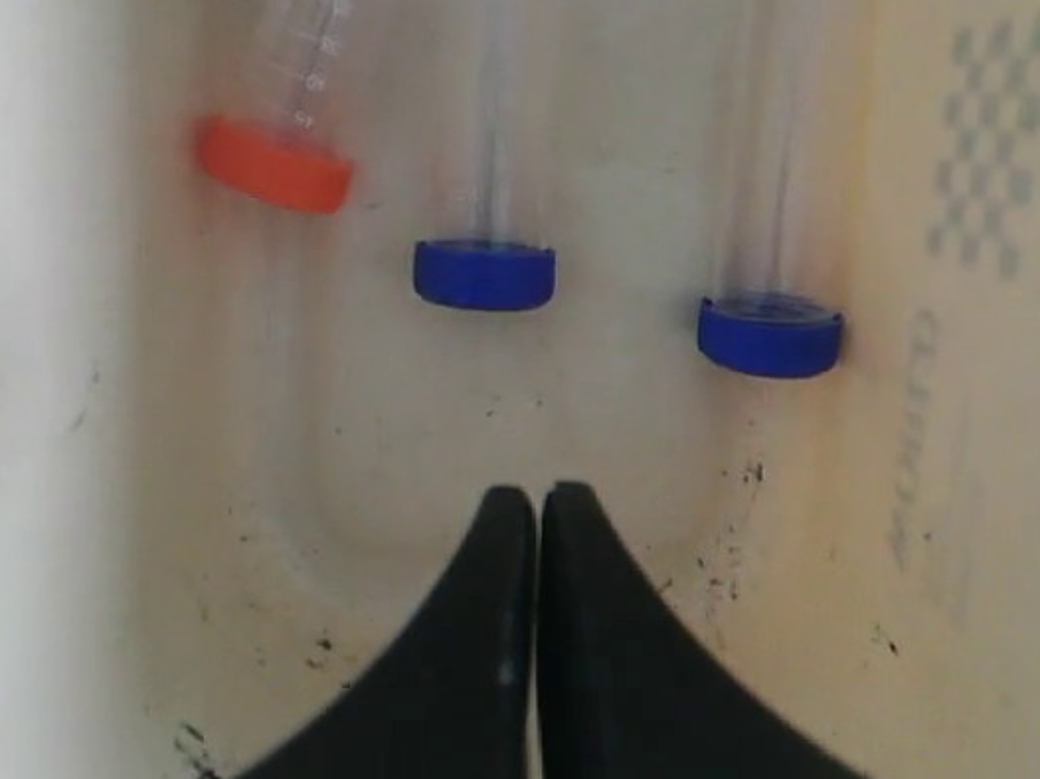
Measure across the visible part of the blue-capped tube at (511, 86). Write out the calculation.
Actual size ≈ 2.9 cm
Endpoints: (438, 85), (553, 88)
Size in the image = √((553 − 438)² + (88 − 85)²) = 115 px
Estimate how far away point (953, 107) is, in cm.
19.2
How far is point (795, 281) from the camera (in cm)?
24.9
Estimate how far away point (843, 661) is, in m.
0.230
